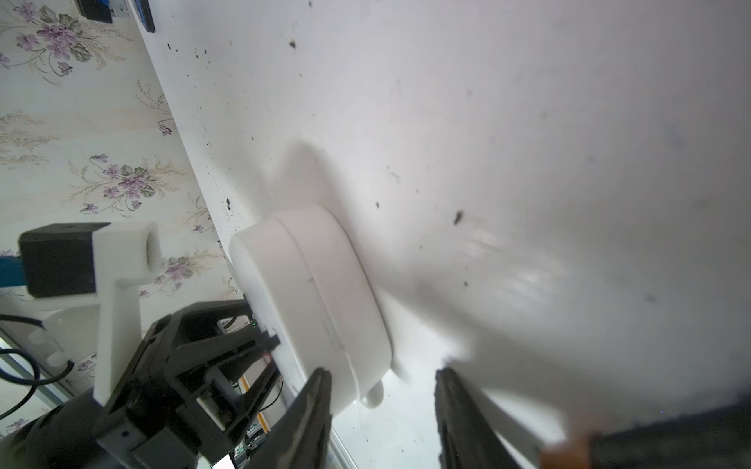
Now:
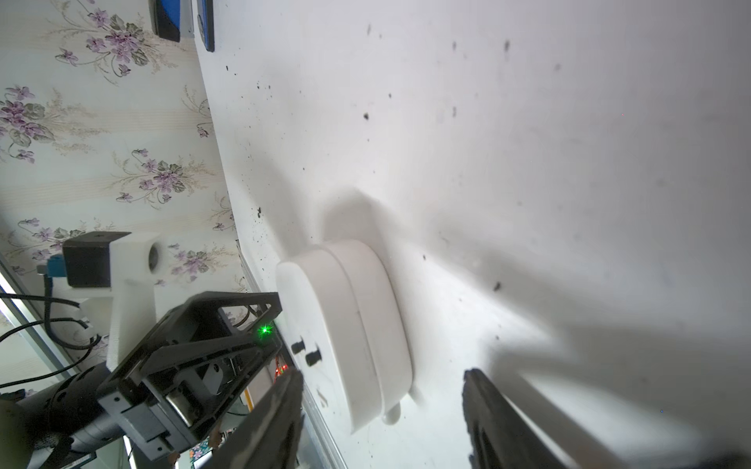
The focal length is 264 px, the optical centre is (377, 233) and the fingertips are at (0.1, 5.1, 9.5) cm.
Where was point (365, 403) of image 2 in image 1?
[339, 386]
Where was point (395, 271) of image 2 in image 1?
[353, 230]
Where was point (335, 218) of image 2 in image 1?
[287, 184]
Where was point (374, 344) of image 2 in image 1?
[336, 317]
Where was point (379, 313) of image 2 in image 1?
[339, 281]
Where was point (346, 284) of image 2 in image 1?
[295, 251]
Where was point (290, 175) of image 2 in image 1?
[243, 150]
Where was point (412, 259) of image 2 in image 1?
[366, 211]
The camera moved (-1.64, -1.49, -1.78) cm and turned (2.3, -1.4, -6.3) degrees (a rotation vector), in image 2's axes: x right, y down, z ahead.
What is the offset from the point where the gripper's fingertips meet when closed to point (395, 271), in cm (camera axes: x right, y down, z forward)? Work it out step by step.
Same point in image 1: (353, 230)
Lens distortion: small
Corrected for the turn = (353, 230) rotated by (-2.3, 1.4, 6.3) degrees = (359, 238)
Shift in x = 359 - 395 = -36 px
Pixels from centre = 359 - 377 = -18 px
Depth = (focal length * move right - pixels from centre * move ahead) / shift = (264 * (-1.64) - (-18) * (-1.78)) / (-36) = (-432.96 - 32.04) / (-36) = -465 / (-36) = 12.9 cm
Right of the camera: about 0.9 cm
Down from the camera: about 1.7 cm
Offset = (right, down, depth) - fingertips = (0.9, 1.7, 12.9) - (0.1, 5.1, 9.5) = (0.8, -3.4, 3.4) cm
Between the fingers? no
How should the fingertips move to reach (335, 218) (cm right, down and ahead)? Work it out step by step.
Same point in image 1: (287, 184)
Lens distortion: small
Corrected for the turn = (287, 184) rotated by (-2.3, 1.4, 6.3) degrees = (300, 186)
Shift in x = 300 - 335 = -35 px
Pixels from centre = 300 - 377 = -77 px
Depth = (focal length * move right - pixels from centre * move ahead) / shift = (264 * (-1.64) - (-77) * (-1.78)) / (-35) = (-432.96 - 137.06) / (-35) = -570.02 / (-35) = 16.3 cm
Right of the camera = (x - centre x) * depth / focal length = (335 - 377) * 16.3 / 264 = -2.6 cm
Down from the camera = (y - centre y) * depth / focal length = (218 - 233) * 16.3 / 264 = -0.9 cm
Offset = (right, down, depth) - fingertips = (-2.6, -0.9, 16.3) - (0.1, 5.1, 9.5) = (-2.7, -6.0, 6.8) cm
Between the fingers? no
